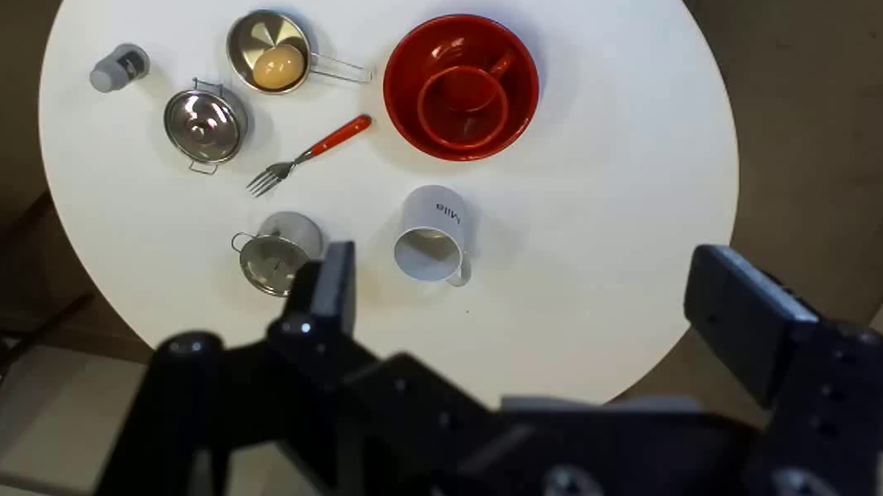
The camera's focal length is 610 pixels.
Hauling the mug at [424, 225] over to the egg at [280, 63], which side of the mug is the trailing side, right or left?
=> right
Seen from the camera, does reaching the egg at [280, 63] from its right put the hand between the mug and the egg at [280, 63]?
=> yes
If a loop walks image rows from top to bottom, which of the mug or the egg at [280, 63] does it hit first?
=> the egg
